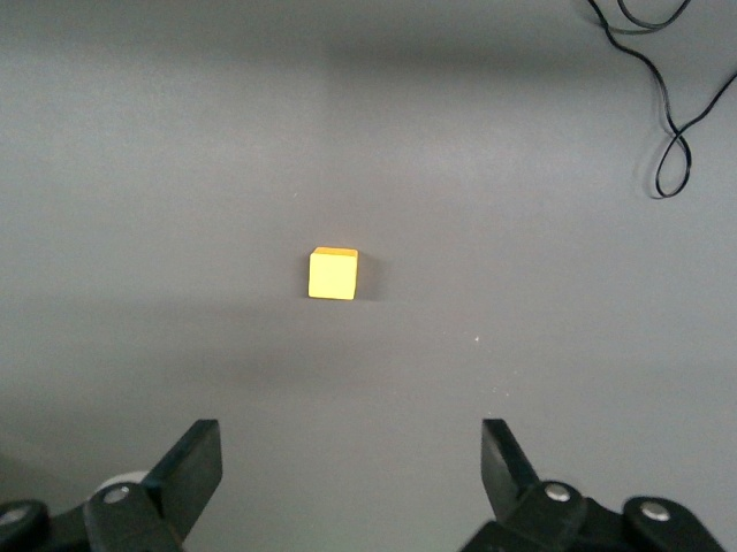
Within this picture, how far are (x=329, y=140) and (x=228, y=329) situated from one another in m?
0.266

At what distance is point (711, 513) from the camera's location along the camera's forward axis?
2.024 feet

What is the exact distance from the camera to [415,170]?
52.5 centimetres

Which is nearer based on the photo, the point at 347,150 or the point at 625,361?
the point at 347,150

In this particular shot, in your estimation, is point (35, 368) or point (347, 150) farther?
point (35, 368)

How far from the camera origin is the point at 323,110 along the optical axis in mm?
512

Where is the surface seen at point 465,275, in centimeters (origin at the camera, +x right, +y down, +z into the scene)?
(11.6, -0.3, 55.0)

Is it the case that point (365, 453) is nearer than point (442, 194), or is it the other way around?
point (442, 194)

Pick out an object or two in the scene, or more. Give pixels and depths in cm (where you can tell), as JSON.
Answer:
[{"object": "block", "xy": [333, 273], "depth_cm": 49.9}, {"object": "loose cable", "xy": [663, 81]}]

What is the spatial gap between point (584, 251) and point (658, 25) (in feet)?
0.855

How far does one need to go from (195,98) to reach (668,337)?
65.1cm

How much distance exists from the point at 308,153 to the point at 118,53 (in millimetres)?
240

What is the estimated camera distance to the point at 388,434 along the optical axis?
0.594 meters

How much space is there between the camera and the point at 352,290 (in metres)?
0.508

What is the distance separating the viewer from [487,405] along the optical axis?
585 mm

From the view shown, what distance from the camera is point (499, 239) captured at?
541mm

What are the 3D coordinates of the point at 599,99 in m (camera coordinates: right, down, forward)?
(0.263, -0.206, 0.509)

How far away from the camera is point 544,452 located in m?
0.599
